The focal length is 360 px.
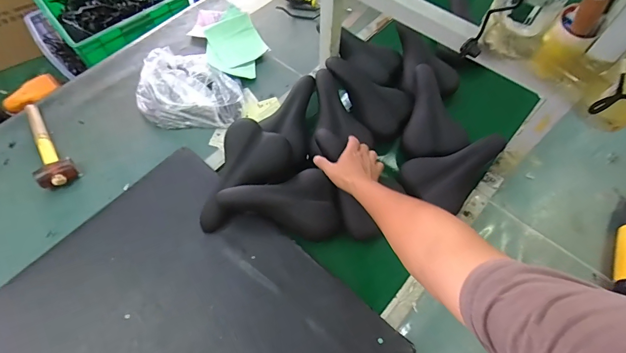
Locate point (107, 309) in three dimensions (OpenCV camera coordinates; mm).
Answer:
(-411, 266, 720)

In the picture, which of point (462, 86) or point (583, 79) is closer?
point (583, 79)

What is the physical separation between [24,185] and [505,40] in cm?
109.9

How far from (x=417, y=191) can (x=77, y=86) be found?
1014mm

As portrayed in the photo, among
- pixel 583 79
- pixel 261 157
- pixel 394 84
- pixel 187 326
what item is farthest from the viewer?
pixel 394 84

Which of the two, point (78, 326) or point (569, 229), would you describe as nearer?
point (78, 326)

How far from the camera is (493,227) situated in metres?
0.830

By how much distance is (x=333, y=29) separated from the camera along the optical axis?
3.100 feet

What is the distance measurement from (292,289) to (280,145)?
30.8 centimetres

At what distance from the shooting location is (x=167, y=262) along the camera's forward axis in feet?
2.490

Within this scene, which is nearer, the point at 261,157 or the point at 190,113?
the point at 261,157

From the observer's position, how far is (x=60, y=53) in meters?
1.514

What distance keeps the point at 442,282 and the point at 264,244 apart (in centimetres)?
44.1

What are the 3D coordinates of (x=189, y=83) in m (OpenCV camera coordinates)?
(-0.328, -0.249, 0.962)

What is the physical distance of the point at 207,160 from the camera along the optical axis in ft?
3.023

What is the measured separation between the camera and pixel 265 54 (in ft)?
3.517

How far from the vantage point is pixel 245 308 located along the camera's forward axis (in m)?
0.711

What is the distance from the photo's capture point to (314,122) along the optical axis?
36.02 inches

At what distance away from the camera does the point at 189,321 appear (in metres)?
0.698

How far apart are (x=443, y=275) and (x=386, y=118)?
567 millimetres

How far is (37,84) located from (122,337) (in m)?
1.274

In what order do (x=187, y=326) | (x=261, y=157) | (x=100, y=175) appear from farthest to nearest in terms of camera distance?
(x=100, y=175)
(x=261, y=157)
(x=187, y=326)

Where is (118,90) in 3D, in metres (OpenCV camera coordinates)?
(-0.570, -0.252, 1.055)
